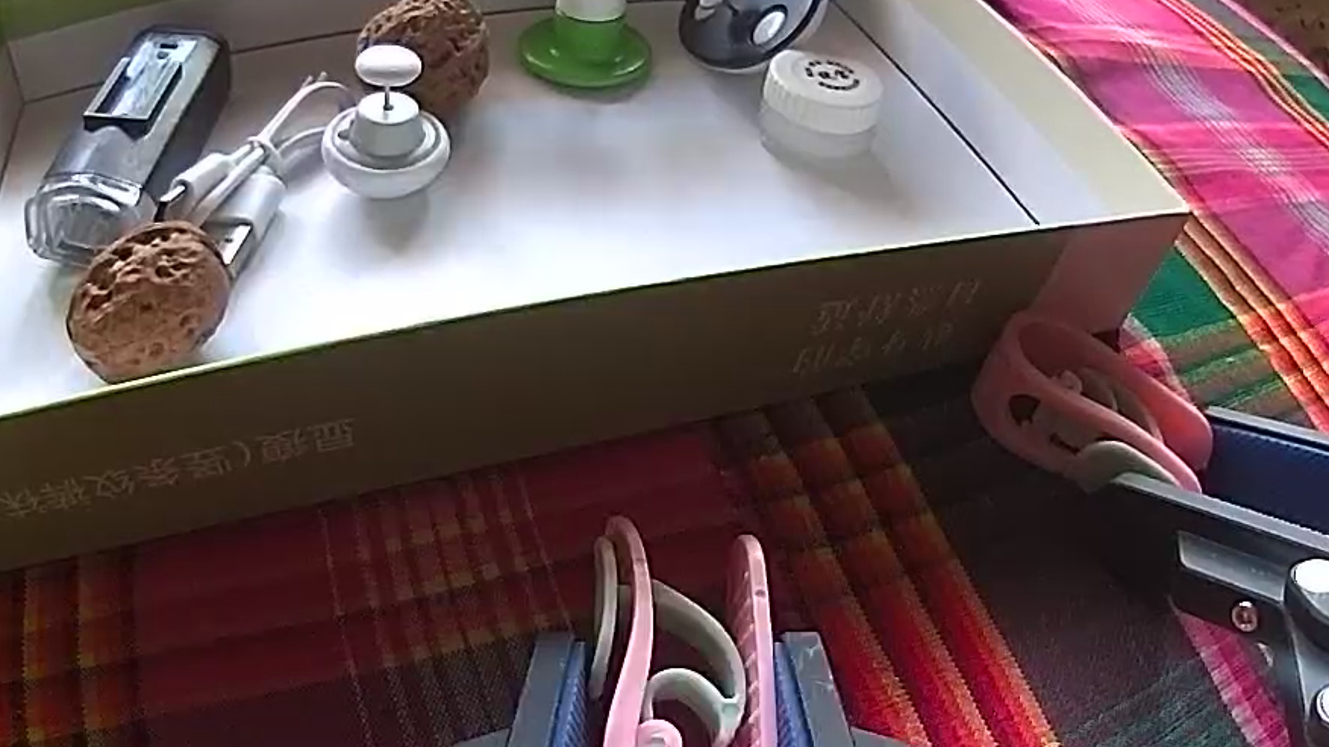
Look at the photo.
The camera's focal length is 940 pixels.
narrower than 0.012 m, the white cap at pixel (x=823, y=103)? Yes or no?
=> No
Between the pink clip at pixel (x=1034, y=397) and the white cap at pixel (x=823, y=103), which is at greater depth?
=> That's the white cap.
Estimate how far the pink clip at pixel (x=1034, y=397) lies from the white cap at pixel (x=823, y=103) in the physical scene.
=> It comes to 8.1 cm.
